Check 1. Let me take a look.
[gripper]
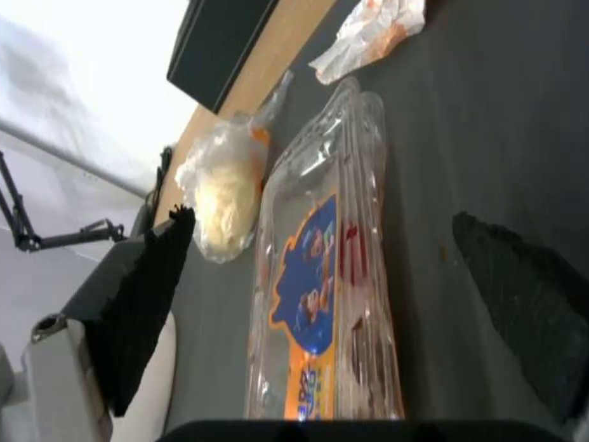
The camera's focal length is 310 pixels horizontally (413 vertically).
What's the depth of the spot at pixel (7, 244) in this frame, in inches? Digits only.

40.9

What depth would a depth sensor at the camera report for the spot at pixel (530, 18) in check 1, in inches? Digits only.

5.7

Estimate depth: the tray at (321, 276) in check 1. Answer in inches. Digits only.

6.2

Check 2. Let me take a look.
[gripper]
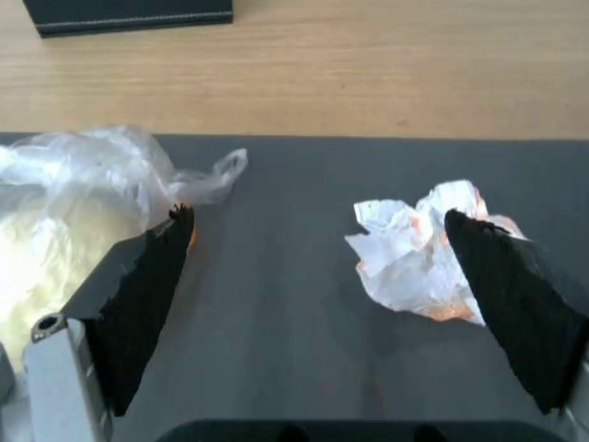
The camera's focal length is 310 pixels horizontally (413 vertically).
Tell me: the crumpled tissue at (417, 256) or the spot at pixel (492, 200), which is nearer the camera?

crumpled tissue at (417, 256)

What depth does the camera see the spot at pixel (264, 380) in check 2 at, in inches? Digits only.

6.1

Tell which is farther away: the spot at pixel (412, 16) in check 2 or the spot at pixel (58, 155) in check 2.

spot at pixel (412, 16) in check 2

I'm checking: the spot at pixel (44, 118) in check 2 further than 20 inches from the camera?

No

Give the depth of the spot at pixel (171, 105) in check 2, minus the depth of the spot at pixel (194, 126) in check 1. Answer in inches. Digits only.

-17.5

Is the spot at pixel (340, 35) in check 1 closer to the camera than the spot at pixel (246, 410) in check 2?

No

